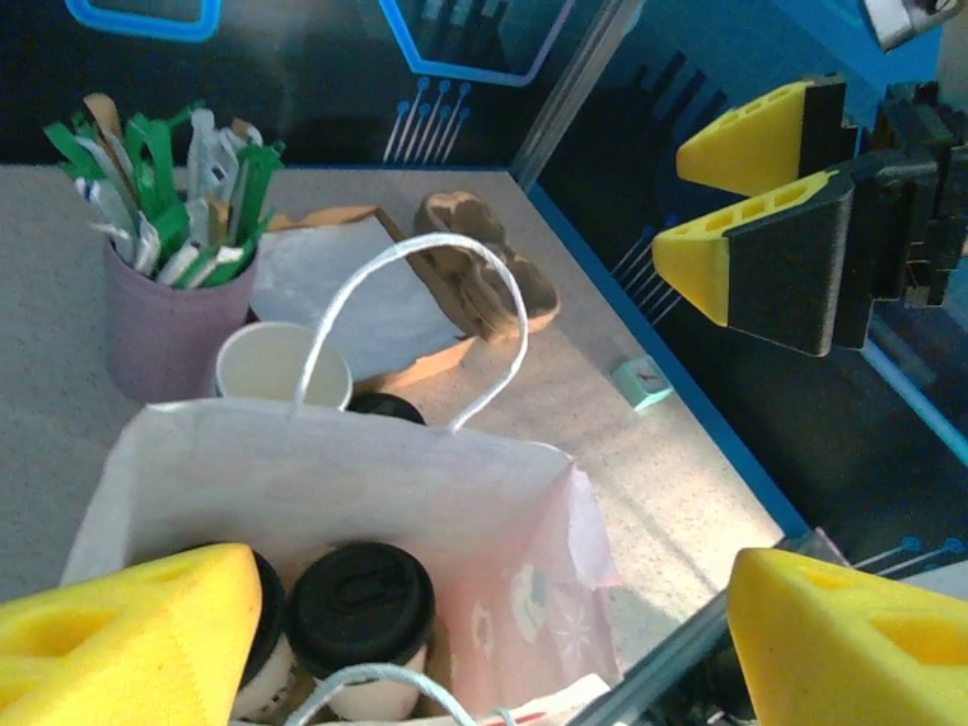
Project the fingertip-to-paper bag at (294, 480) vector onto the approach axis: how long is it in inches? Digits only.
Answer:
6.9
The paper bag at (294, 480) sits on which side of the fingers, left or right?
Answer:
left
